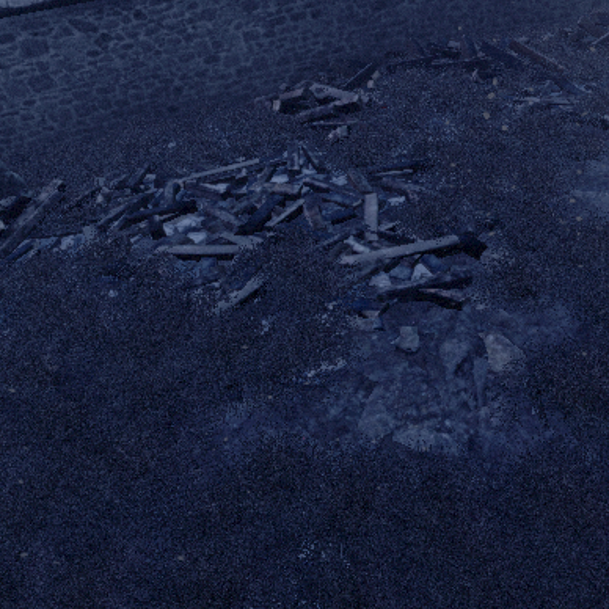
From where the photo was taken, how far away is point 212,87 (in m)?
12.0

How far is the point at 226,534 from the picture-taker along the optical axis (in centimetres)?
398

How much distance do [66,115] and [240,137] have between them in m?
4.28

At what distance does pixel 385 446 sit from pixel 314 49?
413 inches

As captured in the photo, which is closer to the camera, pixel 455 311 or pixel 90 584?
pixel 90 584

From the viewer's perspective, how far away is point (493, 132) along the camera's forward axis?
28.2ft

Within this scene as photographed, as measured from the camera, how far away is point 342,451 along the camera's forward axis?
425 cm

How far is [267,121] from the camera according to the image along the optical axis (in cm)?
1040

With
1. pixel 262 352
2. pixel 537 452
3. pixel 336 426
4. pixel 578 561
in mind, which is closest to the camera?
pixel 578 561

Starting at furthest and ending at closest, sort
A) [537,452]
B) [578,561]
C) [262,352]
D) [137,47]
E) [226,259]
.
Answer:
[137,47]
[226,259]
[262,352]
[537,452]
[578,561]

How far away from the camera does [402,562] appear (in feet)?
11.5

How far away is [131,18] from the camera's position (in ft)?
35.9

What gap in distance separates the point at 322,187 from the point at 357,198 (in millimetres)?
799

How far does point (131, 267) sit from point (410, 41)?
30.1 ft

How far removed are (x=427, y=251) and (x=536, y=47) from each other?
26.7 feet

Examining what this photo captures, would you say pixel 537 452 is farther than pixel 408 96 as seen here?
No

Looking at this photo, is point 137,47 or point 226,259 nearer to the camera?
point 226,259

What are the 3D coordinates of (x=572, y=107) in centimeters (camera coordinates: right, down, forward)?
(505, -371, 882)

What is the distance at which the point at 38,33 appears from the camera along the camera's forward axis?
1081cm

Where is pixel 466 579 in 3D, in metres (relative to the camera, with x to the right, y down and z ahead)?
(1.08, 1.82, 3.17)

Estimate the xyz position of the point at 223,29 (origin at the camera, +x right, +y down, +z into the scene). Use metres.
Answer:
(-1.66, -5.99, 11.39)

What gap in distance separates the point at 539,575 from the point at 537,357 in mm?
2251

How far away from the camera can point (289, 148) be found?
32.2ft
